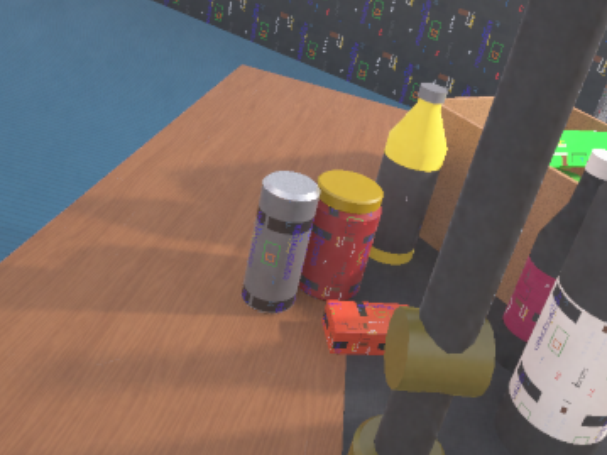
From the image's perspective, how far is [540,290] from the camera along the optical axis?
586mm

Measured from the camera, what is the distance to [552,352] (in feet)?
1.607

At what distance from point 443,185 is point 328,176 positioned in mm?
202

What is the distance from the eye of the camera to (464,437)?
0.546 metres

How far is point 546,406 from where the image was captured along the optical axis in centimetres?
50.2

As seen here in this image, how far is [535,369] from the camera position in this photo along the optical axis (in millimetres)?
508

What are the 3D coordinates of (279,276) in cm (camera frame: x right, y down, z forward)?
(-2.1, 4.6, 61.5)

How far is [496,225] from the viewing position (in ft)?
1.173

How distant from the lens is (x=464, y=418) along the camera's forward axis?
56.5cm

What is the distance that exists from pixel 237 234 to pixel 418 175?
0.713 ft

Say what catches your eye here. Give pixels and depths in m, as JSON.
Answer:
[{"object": "jar", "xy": [340, 235], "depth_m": 0.629}, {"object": "box", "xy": [357, 327], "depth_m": 0.604}]

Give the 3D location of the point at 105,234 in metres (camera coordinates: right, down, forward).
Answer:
(-0.205, 0.007, 0.706)

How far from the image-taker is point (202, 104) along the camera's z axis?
1075 mm
